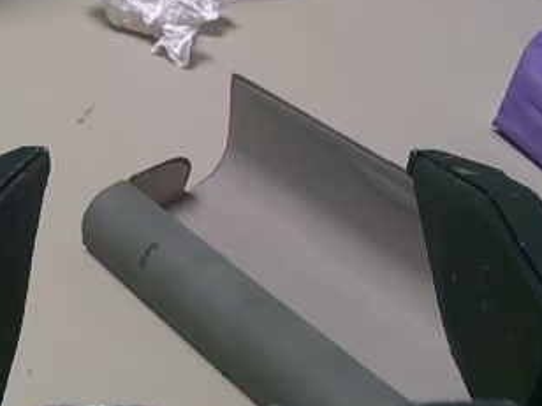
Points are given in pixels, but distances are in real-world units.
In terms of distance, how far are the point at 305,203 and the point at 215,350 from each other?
8.7 cm

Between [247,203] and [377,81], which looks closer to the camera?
[247,203]

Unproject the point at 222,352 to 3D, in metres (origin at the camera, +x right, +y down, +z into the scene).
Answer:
(-0.016, 0.049, 0.236)

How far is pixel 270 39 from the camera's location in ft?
1.403

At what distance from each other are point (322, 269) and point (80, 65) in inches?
6.99

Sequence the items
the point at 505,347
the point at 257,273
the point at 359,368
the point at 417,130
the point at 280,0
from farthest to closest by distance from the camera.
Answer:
the point at 280,0
the point at 417,130
the point at 257,273
the point at 359,368
the point at 505,347

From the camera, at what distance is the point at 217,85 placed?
37.6 cm

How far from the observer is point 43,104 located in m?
0.331

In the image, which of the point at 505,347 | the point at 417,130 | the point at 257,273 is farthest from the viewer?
the point at 417,130

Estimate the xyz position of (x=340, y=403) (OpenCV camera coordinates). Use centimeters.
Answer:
(1.9, 5.7, 21.5)

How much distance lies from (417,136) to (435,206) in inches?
10.23

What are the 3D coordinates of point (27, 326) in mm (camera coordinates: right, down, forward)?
(-83, 42, 233)

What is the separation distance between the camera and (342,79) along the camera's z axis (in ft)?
1.332

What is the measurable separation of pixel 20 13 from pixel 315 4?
0.203 m

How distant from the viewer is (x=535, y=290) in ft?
0.300

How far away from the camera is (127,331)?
0.794 feet

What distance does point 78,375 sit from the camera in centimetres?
22.4

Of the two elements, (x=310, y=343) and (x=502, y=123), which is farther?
(x=502, y=123)

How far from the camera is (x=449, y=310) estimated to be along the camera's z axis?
11.6 centimetres

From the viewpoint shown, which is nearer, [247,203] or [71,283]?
[71,283]

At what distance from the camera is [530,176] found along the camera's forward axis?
36.6 centimetres

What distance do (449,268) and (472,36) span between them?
0.400m

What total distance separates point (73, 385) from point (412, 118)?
9.45 inches
